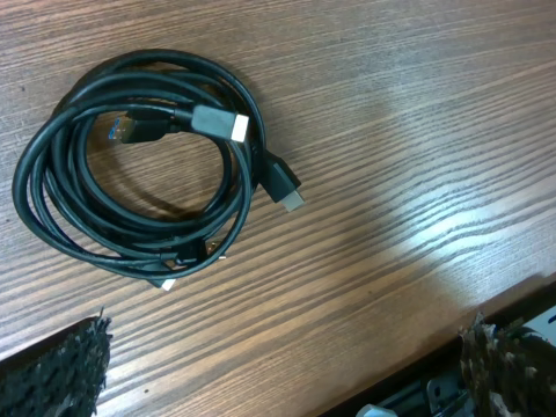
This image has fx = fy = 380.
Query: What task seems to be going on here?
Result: The gripper seems to be getting ready to pick up or sort the items lying on the surface, though it isn't holding any of them yet.
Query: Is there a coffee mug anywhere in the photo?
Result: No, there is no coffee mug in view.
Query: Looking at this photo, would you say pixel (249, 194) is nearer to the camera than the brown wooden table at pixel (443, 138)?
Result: Yes
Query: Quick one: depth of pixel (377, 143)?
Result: About 28.5cm
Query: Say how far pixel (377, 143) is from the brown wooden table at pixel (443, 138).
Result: About 6.3cm
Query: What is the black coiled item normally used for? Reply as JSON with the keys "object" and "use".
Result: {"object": "cables", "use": "connecting electronic devices to carry data or power"}
